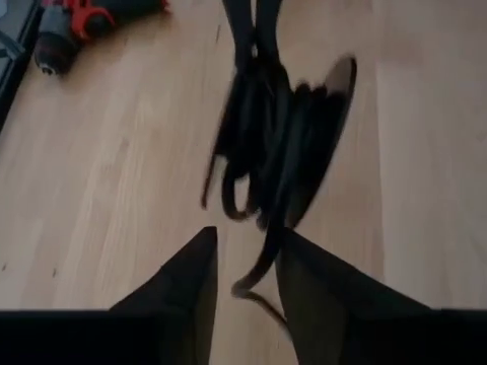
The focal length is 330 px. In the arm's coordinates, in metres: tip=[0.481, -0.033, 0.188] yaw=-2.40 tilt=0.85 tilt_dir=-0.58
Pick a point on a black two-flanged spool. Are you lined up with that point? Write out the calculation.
Black two-flanged spool: pixel (282, 123)
Where the gripper would land if lowered straight down: (290, 305)
Offset right in the image ~ 0.016 m, after correcting for the viewing angle (in raw pixels, the point is left of the landing spot)
Offset up in the image ~ 0.037 m
Image right, in the arm's axes = (cos(yaw), sin(yaw)) = (cos(-2.40), sin(-2.40)) = (-0.737, -0.675)
Image up, in the arm's axes = (-sin(yaw), cos(yaw)) = (0.675, -0.737)
Move = offset right * image right + offset up * image up = 0.016 * (-0.737, -0.675) + 0.037 * (0.675, -0.737) = (0.013, -0.038) m
Target = tip + move = (0.481, -0.033) + (0.013, -0.038) = (0.494, -0.071) m
Length of the move = sqrt(0.013**2 + (-0.038)**2) = 0.040 m
Lined up (within 0.02 m)? 0.040 >= 0.02, so no
